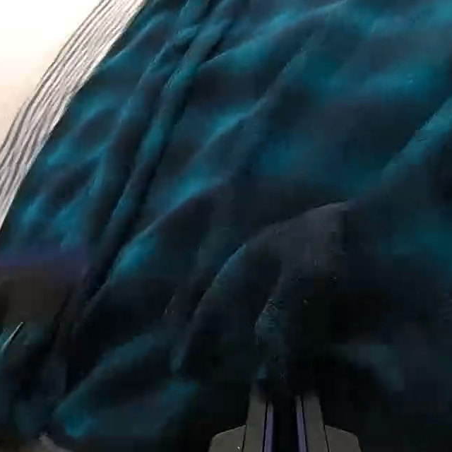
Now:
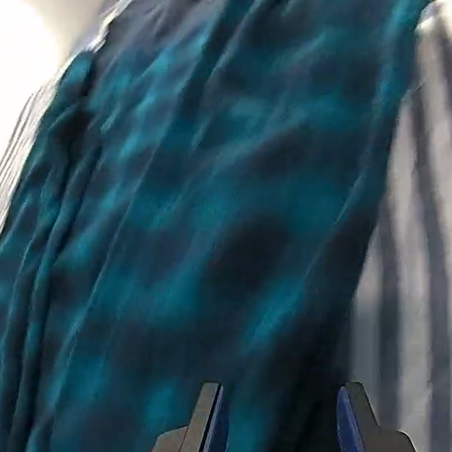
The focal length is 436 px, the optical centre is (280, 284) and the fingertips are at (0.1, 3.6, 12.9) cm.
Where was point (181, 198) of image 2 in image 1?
[402, 14]
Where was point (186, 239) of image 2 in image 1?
[409, 44]
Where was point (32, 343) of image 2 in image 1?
[153, 145]
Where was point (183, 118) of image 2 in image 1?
out of view
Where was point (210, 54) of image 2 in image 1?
out of view
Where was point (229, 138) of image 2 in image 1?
out of view
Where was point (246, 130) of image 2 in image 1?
out of view
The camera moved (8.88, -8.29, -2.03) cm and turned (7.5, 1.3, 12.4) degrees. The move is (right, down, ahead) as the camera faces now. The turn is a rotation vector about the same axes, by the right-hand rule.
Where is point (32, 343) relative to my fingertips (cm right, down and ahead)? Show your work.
In image 1: (153, 145)
Lens distortion: too large to triangulate
Estimated depth ≈ 29.8 cm
Right of the camera ≈ -19.4 cm
Down from the camera ≈ 4.6 cm
Offset = (right, down, depth) - fingertips = (-19.4, 4.6, 29.8) - (0.1, 3.6, 12.9) = (-19.5, 1.0, 16.9) cm
Between the fingers? no
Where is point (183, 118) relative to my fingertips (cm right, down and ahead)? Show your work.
In image 1: out of view, so can't triangulate
Estimated depth ≈ 25.9 cm
Right of the camera ≈ -6.2 cm
Down from the camera ≈ -10.6 cm
Offset = (right, down, depth) - fingertips = (-6.2, -10.6, 25.9) - (0.1, 3.6, 12.9) = (-6.3, -14.2, 13.0) cm
Between the fingers? no
